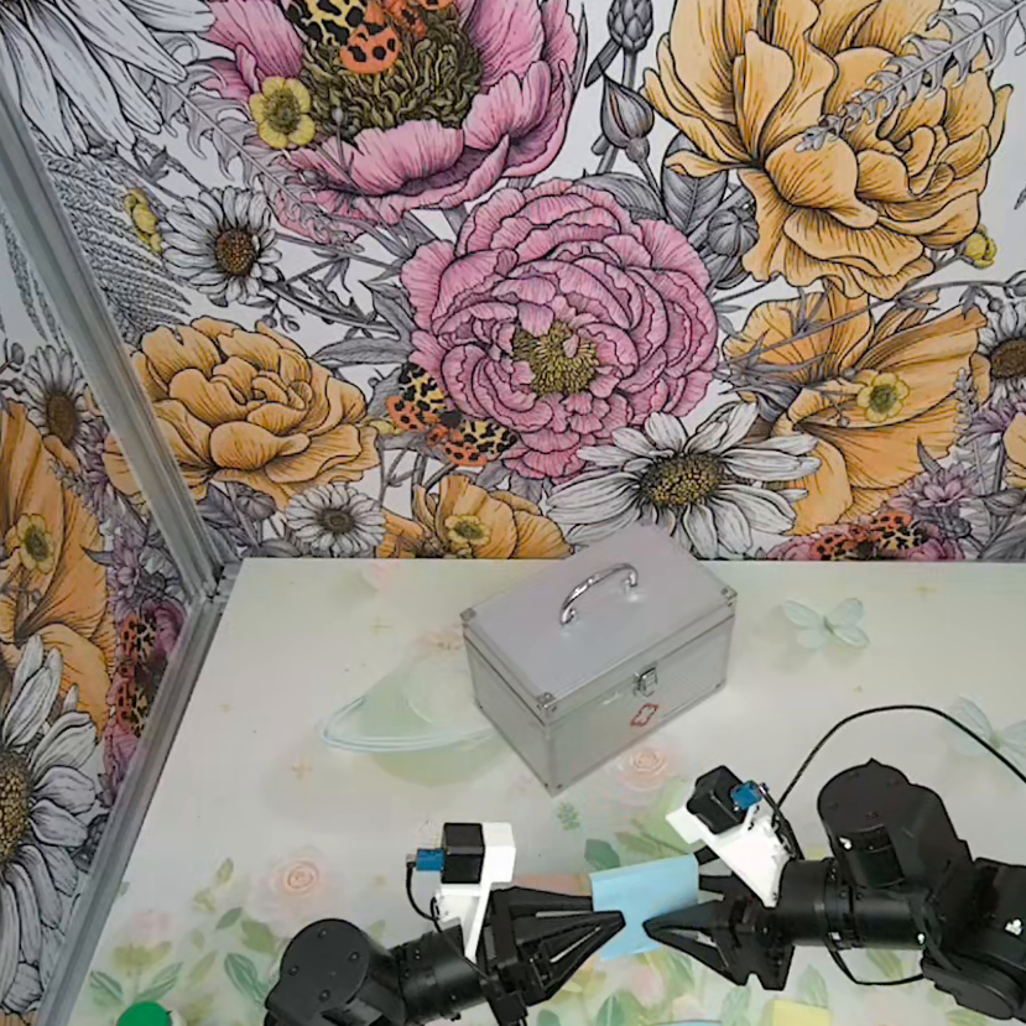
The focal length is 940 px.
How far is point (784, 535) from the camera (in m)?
1.249
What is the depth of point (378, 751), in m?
1.063
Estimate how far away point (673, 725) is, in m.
1.078
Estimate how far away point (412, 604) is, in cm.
121.2
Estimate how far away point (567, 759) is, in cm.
95.1
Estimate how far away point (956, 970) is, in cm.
53.5
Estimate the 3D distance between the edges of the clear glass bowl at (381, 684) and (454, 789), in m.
0.164
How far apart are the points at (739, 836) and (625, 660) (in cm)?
36.9
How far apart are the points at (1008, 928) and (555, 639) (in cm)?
55.0
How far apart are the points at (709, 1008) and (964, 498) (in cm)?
71.8
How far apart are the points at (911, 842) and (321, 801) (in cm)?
68.3
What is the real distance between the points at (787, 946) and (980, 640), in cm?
65.6
